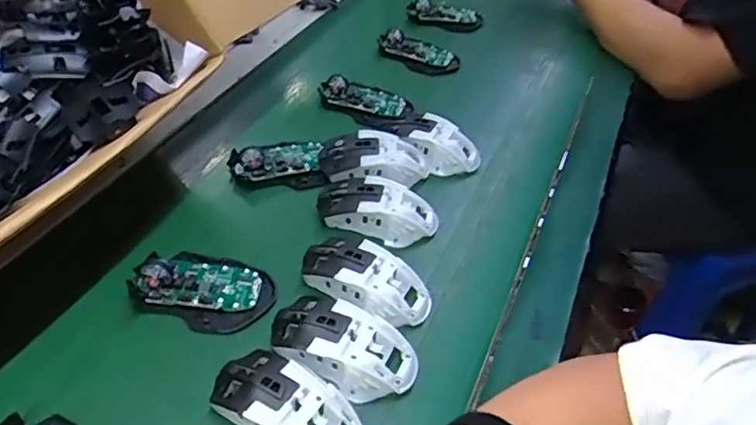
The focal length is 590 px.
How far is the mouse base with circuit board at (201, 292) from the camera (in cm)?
49.4
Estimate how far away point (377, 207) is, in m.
0.548
